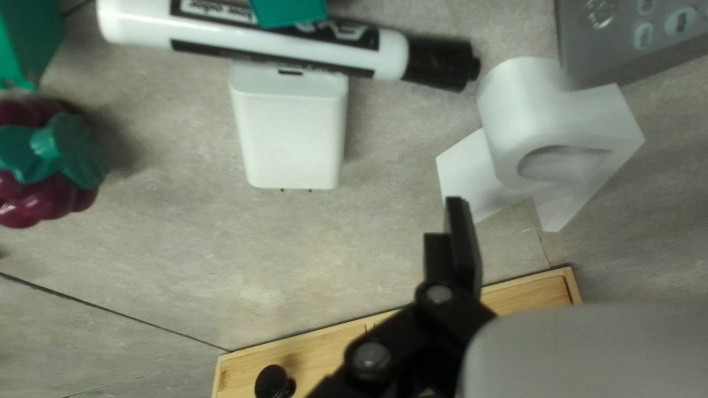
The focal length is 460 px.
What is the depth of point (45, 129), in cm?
15.3
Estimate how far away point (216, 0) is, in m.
0.147
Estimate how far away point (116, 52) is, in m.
0.160
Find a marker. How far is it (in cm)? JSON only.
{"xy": [150, 17], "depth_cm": 13.3}
